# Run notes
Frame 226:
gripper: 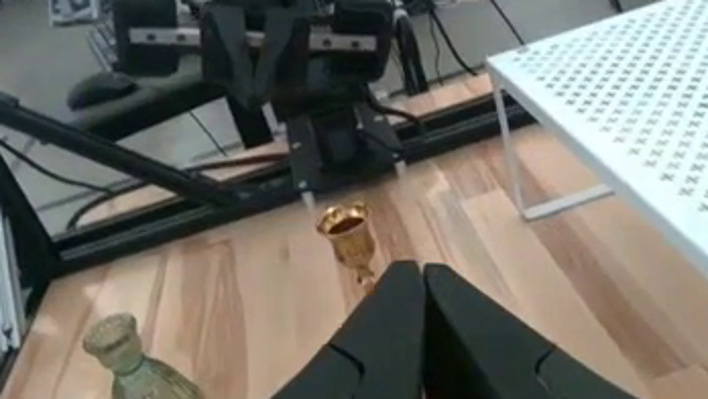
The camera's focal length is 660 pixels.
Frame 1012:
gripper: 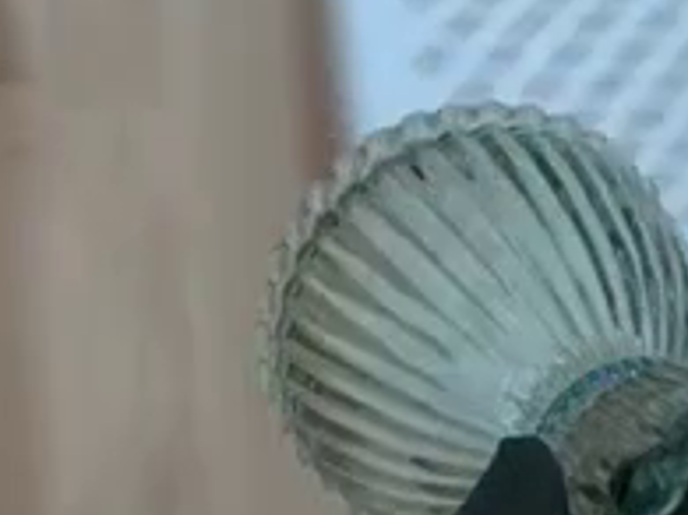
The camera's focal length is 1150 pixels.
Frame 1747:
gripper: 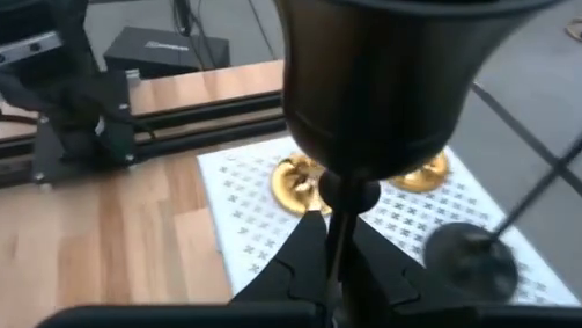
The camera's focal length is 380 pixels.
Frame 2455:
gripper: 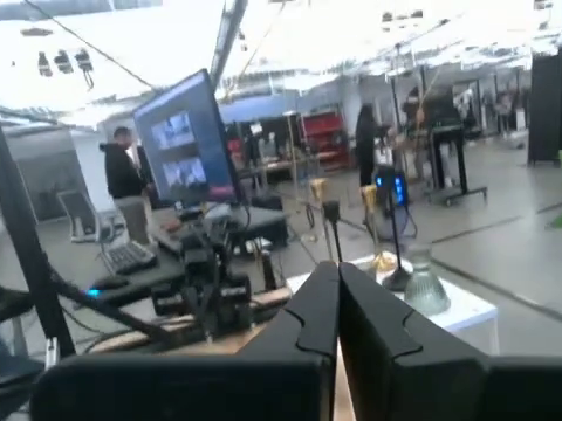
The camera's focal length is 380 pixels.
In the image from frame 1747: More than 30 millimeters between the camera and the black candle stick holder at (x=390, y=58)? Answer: Yes.
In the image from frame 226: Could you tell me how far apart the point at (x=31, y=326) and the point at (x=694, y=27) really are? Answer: 657 millimeters.
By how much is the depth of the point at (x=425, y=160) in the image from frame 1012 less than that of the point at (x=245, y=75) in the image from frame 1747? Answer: 522 millimeters.
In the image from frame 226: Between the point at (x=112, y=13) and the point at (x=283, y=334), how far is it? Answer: 282 millimeters.
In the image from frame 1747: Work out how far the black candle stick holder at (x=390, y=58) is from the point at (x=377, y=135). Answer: 14 millimeters.
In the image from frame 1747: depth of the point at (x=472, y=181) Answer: 331 millimeters.
